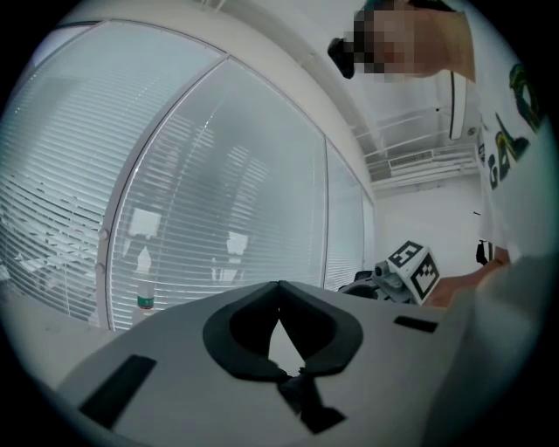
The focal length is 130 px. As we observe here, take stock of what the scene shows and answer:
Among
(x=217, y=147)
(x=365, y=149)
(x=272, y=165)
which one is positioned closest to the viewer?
(x=217, y=147)

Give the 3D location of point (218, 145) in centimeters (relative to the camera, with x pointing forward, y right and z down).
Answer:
(51.7, -27.6, -35.4)

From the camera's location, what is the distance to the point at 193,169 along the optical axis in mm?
438

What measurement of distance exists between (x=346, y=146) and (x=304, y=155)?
1549mm

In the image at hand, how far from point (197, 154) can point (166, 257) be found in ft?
1.339

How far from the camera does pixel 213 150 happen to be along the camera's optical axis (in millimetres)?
500

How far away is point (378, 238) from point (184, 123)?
3934mm

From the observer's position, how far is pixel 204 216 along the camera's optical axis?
45.7 cm

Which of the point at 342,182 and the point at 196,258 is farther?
the point at 342,182

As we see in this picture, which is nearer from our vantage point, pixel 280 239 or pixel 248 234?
pixel 248 234

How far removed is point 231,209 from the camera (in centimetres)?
53.8

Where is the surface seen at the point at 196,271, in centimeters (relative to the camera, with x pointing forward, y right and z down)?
(40.7, -29.3, 17.4)

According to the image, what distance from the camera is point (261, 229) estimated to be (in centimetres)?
63.3

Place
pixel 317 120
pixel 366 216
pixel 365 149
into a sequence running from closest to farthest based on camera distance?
pixel 317 120
pixel 366 216
pixel 365 149

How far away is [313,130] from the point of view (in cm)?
119.7

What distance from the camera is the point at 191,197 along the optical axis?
428 mm

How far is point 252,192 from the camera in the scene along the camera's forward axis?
2.046 ft

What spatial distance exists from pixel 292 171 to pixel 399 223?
11.610 ft

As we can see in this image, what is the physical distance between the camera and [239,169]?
1.917 feet

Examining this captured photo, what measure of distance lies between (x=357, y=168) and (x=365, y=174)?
0.722 m

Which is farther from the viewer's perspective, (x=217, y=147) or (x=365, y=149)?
(x=365, y=149)

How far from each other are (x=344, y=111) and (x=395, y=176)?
7.084ft

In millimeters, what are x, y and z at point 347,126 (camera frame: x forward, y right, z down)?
(2385, 1527, -2194)
